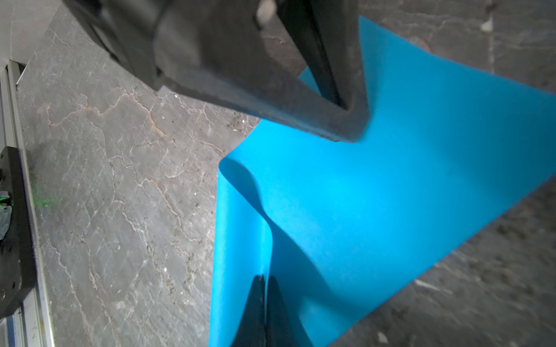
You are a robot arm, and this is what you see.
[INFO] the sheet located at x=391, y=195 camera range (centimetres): 8
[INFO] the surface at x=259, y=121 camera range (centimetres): 12
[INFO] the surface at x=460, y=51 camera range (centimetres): 8
